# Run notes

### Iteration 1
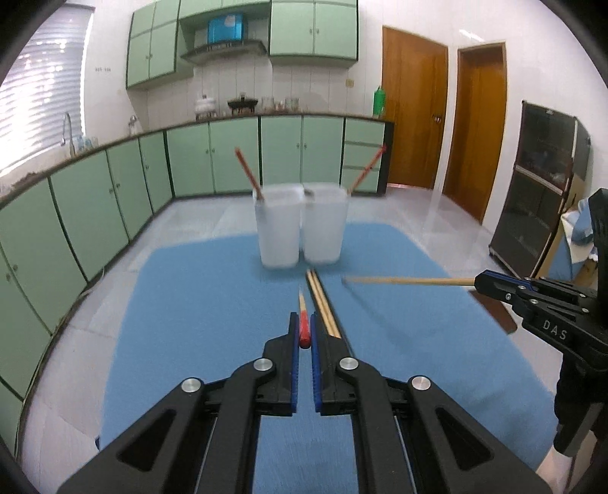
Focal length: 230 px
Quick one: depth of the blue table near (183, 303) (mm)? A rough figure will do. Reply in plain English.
I'd estimate 316 mm.
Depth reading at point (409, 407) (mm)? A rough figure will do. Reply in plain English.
Estimated at 55 mm.
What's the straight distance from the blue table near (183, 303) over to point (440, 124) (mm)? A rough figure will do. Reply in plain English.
~3043 mm

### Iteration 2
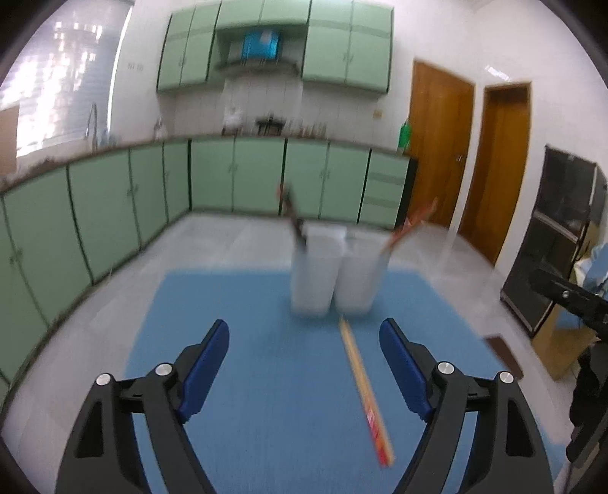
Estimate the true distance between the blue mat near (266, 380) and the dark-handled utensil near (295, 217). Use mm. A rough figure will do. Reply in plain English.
Straight line: 197 mm.
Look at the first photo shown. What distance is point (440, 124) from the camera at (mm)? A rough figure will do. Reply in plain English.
It's 2087 mm away.
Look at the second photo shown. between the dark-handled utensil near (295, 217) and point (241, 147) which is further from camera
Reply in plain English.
Point (241, 147) is further away.
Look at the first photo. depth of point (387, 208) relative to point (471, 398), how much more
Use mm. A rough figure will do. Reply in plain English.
Estimated 1742 mm.
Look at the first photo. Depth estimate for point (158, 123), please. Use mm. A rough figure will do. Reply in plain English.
That's 1964 mm.
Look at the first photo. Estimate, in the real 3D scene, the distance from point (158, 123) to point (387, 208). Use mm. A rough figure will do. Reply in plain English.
Straight line: 2667 mm.
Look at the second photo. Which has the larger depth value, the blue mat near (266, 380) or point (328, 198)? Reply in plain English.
Point (328, 198) lies farther out.
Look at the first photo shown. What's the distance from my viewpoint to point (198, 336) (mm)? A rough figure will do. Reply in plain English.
The depth is 271 mm.
